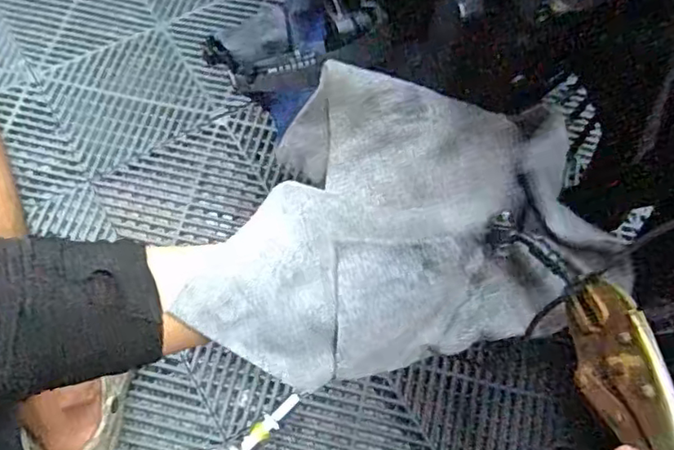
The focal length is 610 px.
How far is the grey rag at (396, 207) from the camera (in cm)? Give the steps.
Endpoints: (487, 110), (302, 392)
Physical span ≈ 23.5 cm
Span in the image = √((487 - 302)² + (392 - 110)²) = 337 px
Depth = focal length × physical span / span in the image = 610 × 23.5 / 337 = 42.5 cm
